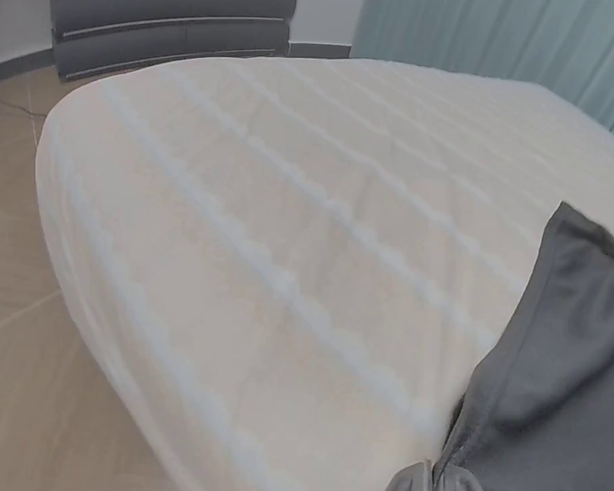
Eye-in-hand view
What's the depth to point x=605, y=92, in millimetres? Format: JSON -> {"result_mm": 1084}
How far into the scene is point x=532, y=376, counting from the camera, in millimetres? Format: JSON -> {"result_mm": 158}
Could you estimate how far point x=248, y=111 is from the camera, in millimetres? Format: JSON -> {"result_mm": 373}
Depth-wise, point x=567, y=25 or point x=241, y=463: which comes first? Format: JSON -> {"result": "point x=241, y=463"}
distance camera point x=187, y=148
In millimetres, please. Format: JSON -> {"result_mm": 310}
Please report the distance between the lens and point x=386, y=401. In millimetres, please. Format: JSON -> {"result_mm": 167}
